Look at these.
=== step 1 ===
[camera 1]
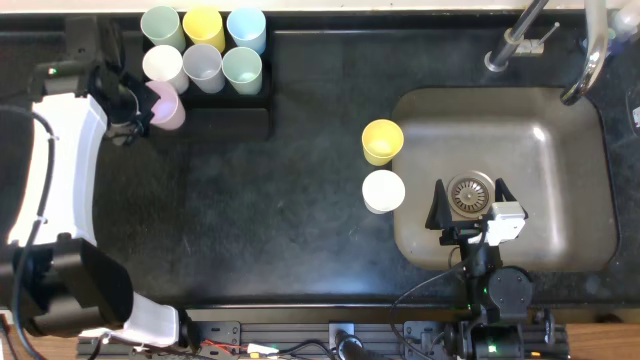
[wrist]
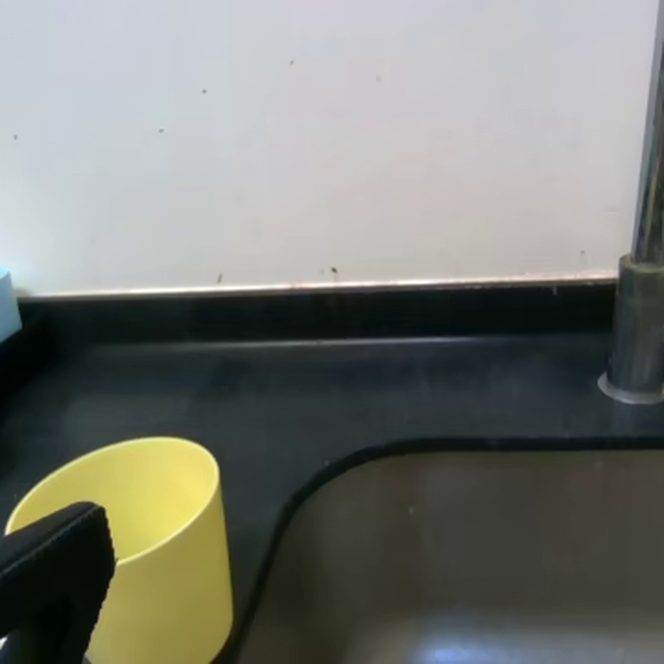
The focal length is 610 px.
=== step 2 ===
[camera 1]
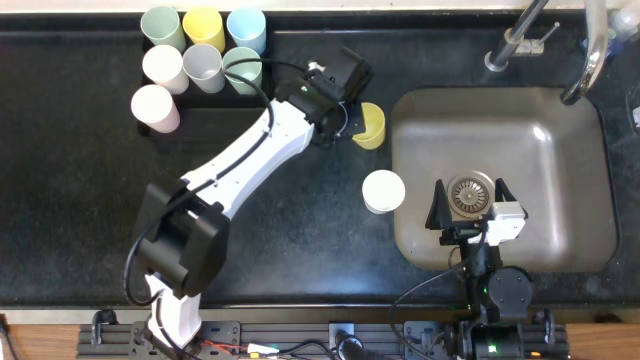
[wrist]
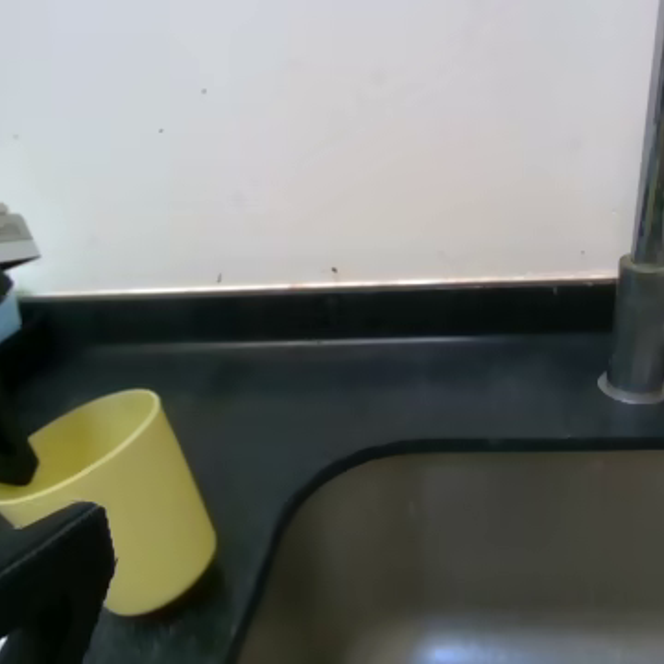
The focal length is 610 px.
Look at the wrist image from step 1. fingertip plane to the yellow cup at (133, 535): 126 millimeters
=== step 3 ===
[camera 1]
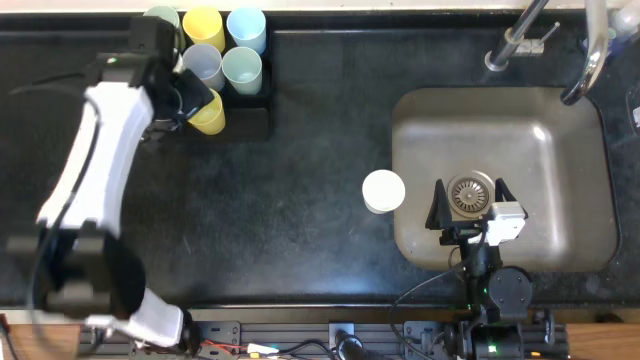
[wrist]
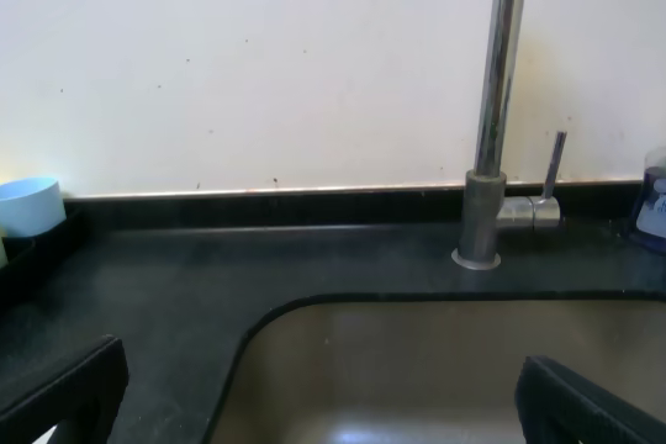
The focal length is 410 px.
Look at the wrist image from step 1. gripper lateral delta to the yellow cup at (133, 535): Left by 125 millimeters
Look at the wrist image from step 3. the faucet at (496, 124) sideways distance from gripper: Right by 151 millimeters
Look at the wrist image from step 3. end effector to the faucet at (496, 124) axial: 294 millimeters
